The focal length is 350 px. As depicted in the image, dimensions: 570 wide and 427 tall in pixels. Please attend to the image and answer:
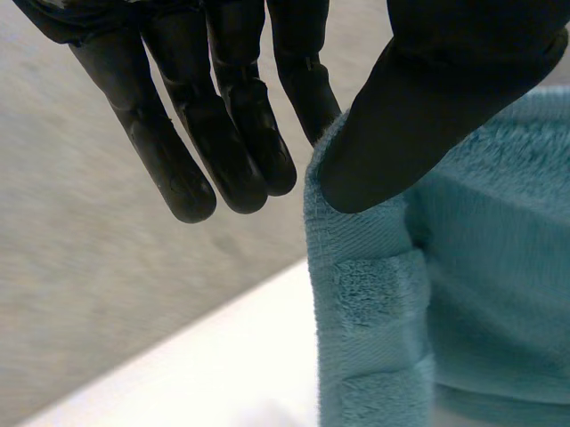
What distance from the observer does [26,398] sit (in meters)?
0.523

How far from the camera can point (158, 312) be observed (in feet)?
2.001

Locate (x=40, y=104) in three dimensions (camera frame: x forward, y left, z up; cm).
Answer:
(53.3, 37.7, 17.3)

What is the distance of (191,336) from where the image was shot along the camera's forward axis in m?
0.589

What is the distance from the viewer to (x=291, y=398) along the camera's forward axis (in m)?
0.404

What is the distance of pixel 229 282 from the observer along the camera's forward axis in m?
0.669

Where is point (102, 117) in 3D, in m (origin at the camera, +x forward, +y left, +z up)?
(0.571, 0.301, 0.162)

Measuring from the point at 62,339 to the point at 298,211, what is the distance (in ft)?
1.549

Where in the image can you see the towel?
[374, 294]

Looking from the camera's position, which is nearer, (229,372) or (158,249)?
(229,372)

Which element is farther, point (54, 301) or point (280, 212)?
point (280, 212)

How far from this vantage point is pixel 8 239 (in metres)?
0.515

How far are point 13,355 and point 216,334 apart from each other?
29.8 cm

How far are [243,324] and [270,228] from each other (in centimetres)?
21.0

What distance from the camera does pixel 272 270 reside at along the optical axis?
2.328ft

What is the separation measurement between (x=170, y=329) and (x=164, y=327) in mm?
11

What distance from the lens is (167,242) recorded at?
61.9cm

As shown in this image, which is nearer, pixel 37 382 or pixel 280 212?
pixel 37 382
